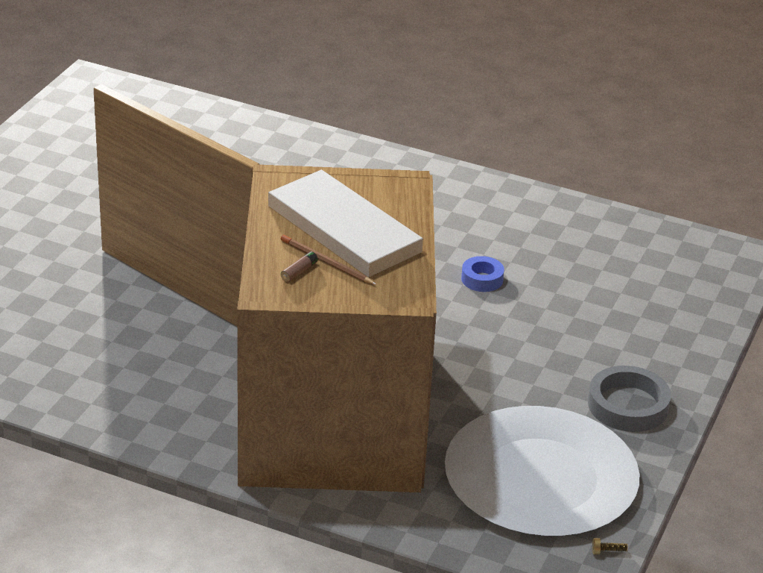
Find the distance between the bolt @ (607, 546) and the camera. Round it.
Approximately 2.2m
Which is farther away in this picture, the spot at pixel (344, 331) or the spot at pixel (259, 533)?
The spot at pixel (259, 533)
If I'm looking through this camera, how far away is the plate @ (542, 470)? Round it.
Approximately 2.3m
